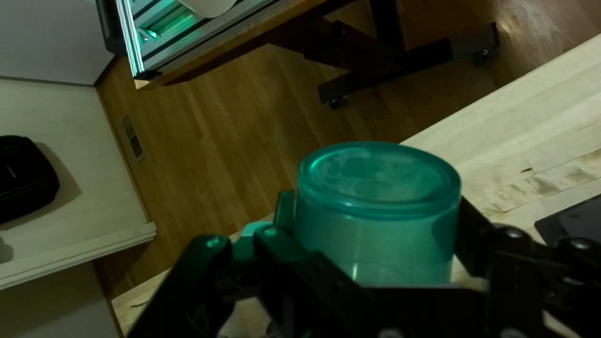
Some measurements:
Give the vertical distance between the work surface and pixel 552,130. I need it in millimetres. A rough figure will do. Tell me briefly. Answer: Its height is 0 mm.
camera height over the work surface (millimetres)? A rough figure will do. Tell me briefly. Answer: The camera is at 406 mm.
